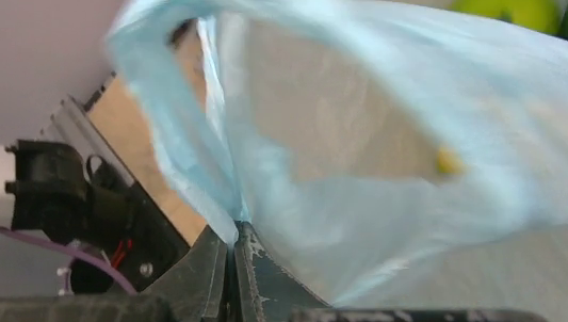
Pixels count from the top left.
Between point column 7, row 58 and point column 138, row 278, the greater distance from the camera belongs to point column 7, row 58.
The distance separating point column 138, row 278 and point column 35, row 2 is roughly 42 cm.
For point column 4, row 76 versus point column 418, row 134, closer to the camera is point column 418, row 134.
In this image, the depth of point column 488, row 307 is roughly 32 cm.
In camera coordinates, point column 35, row 2 has a depth of 61 cm.
The distance of point column 4, row 76 from point column 7, row 58 is about 3 cm.
The range from the camera to point column 116, row 225 is 49 cm.
